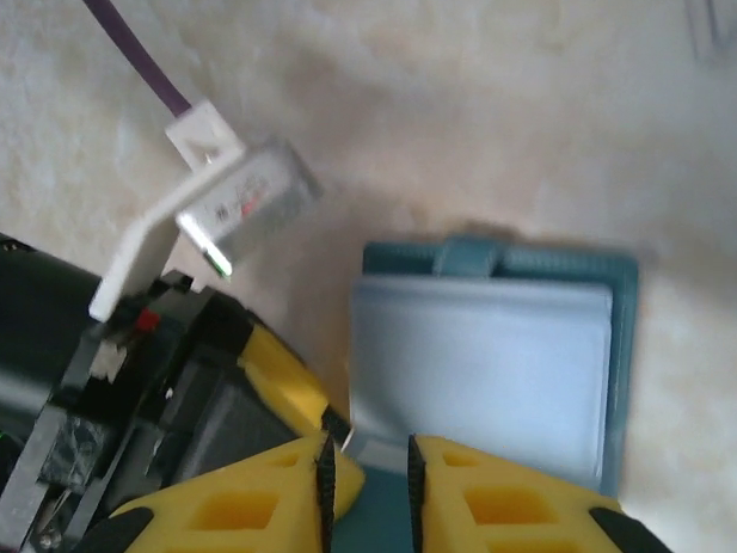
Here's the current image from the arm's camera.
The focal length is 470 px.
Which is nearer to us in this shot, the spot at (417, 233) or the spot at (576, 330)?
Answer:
the spot at (576, 330)
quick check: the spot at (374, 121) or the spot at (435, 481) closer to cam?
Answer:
the spot at (435, 481)
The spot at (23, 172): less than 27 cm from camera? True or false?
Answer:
false
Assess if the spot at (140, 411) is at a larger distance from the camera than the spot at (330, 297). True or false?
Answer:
false
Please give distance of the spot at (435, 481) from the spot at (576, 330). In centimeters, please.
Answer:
around 9.9 cm
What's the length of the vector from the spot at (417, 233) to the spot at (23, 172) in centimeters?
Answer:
around 35.2 cm
